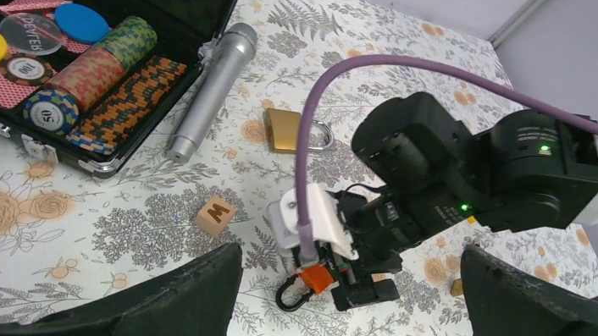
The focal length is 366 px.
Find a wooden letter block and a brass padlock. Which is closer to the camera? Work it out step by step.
Wooden letter block: pixel (215, 214), depth ~ 38.7 cm
Brass padlock: pixel (285, 129), depth ~ 49.8 cm
Comparison: 38.7 < 49.8
Answer: wooden letter block
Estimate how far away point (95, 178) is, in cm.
37.1
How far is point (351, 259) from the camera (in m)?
0.317
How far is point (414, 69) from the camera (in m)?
0.756
